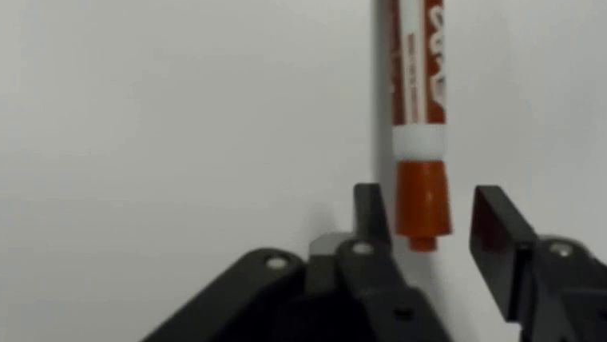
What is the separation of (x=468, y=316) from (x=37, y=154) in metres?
0.16

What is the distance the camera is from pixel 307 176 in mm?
204

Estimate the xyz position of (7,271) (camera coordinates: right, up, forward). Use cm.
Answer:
(-10.1, -3.4, 20.5)

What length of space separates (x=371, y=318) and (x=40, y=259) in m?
0.15

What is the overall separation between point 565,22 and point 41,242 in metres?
0.20

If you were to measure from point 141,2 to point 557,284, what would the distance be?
0.15 m

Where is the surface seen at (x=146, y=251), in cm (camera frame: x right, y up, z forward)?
(-5.4, -2.8, 20.6)

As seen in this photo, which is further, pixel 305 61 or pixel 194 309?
pixel 305 61

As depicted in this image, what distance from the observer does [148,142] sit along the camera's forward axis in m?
0.20

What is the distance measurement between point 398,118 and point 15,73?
0.13m

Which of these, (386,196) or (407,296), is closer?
(407,296)

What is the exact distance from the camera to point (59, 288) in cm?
20.6

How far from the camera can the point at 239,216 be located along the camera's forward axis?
20.5 centimetres

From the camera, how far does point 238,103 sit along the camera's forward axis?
0.20 metres

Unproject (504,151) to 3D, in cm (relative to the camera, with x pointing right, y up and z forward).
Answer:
(7.1, 0.7, 20.6)

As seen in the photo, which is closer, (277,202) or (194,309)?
(194,309)

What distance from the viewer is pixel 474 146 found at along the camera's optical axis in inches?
8.07

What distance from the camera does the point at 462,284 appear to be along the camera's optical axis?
21.3cm

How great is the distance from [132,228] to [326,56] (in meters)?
0.09

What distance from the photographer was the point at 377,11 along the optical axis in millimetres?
197

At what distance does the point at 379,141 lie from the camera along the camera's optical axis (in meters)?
0.20
